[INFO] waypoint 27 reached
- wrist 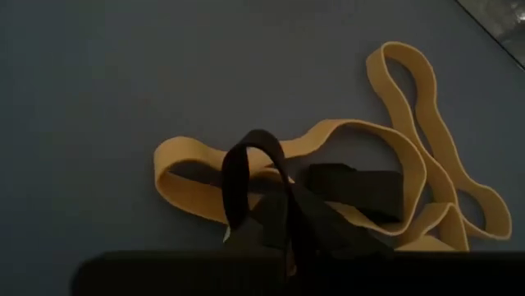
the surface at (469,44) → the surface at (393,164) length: 174 millimetres
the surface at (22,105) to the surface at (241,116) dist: 92 millimetres
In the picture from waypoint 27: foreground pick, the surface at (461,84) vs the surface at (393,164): the surface at (393,164)
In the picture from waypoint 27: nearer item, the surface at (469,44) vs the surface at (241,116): the surface at (241,116)
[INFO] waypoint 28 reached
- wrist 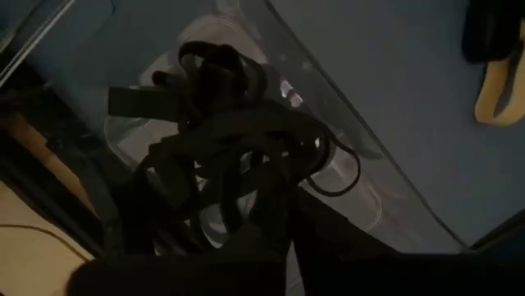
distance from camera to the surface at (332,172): 225 millimetres
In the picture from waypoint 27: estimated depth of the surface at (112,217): 107 millimetres
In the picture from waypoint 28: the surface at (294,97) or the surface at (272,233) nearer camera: the surface at (272,233)
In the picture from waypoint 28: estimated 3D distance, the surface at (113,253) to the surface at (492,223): 315 millimetres
